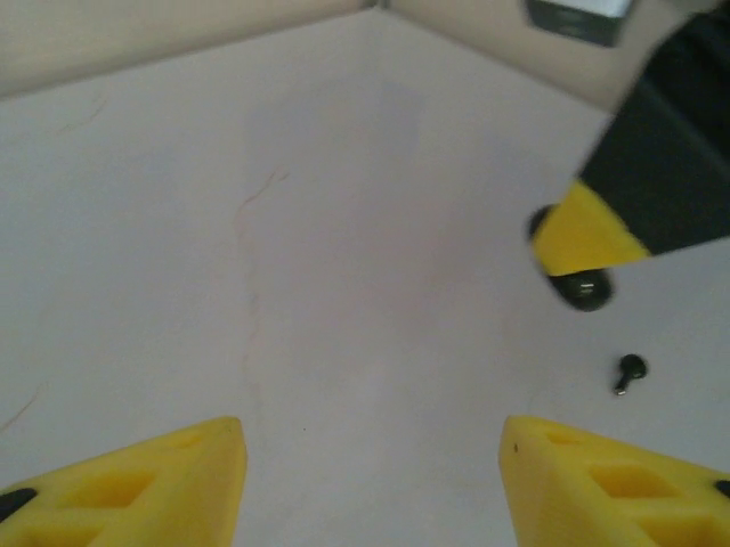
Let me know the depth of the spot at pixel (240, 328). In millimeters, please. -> Approximately 268mm.
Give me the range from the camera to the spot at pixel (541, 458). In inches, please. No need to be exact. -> Close to 3in.
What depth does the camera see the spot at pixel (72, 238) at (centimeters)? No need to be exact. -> 29cm, roughly.
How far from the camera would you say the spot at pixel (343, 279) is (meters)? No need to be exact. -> Roughly 0.31m from the viewpoint.
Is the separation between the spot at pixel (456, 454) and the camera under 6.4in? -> No
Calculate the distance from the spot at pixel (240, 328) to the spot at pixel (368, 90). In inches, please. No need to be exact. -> Somewhere around 14in.
